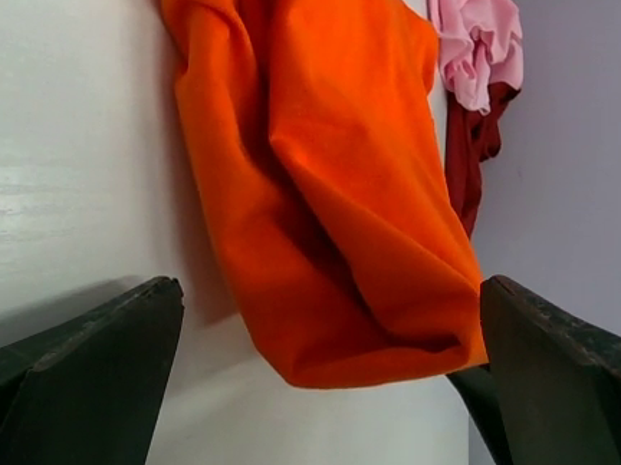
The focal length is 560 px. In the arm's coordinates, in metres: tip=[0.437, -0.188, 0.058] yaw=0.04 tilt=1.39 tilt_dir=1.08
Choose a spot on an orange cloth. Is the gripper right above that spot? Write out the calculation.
Orange cloth: at (344, 250)
Going straight down, the gripper lands at: (176, 284)
Gap right in the image: about 0.016 m
Gap up in the image: about 0.009 m
Image right, in the arm's axes = (cos(yaw), sin(yaw)) = (cos(0.04), sin(0.04)) = (0.999, 0.040)
Image up, in the arm's axes = (-sin(yaw), cos(yaw)) = (-0.040, 0.999)
Move = gap right * image right + gap up * image up = 0.016 * (0.999, 0.040) + 0.009 * (-0.040, 0.999) = (0.016, 0.010) m
New position = tip + move = (0.437, -0.188) + (0.016, 0.010) = (0.453, -0.178) m
Length of the move = sqrt(0.016^2 + 0.010^2) = 0.019 m
Lined up (within 0.02 m)? 0.019 < 0.02, so yes
